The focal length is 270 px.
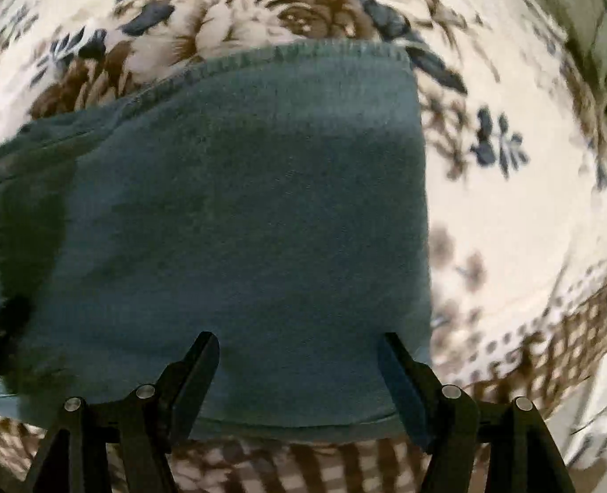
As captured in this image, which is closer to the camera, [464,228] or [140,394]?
[140,394]

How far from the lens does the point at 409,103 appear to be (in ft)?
0.443

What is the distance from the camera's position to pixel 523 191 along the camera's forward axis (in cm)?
19.3

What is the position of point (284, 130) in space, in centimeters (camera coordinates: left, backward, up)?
(1.0, -13.7, 6.2)

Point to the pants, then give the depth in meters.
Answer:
[233, 208], 0.143 meters

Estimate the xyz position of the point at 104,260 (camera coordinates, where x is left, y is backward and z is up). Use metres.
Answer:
(0.134, -0.149, -0.007)

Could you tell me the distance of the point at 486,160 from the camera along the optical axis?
188mm

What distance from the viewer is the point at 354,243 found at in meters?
0.135

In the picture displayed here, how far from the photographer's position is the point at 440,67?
0.590ft

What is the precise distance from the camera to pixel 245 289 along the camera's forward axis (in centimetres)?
14.1

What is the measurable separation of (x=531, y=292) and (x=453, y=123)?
7.08 inches

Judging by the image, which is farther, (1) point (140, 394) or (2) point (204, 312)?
(2) point (204, 312)

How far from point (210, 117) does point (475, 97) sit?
223 mm

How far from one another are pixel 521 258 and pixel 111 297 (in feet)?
1.109

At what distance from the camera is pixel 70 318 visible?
148mm

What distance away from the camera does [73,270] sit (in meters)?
0.149

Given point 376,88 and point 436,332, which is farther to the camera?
point 436,332

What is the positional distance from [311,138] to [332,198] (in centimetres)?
3.4
